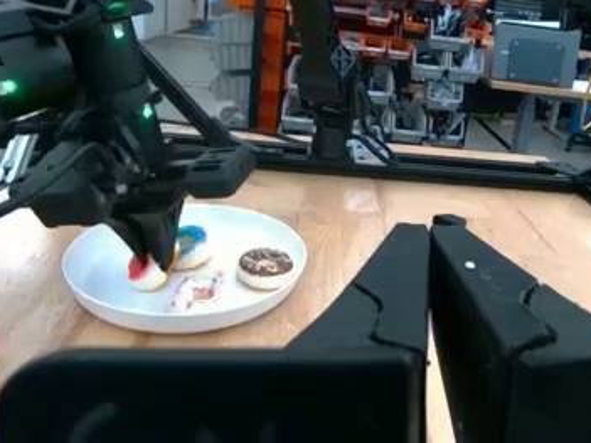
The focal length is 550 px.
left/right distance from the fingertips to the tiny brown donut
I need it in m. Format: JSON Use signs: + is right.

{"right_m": -0.101}

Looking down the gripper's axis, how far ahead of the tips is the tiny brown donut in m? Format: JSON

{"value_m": 0.297}

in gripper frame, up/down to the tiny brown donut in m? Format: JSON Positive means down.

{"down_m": 0.203}

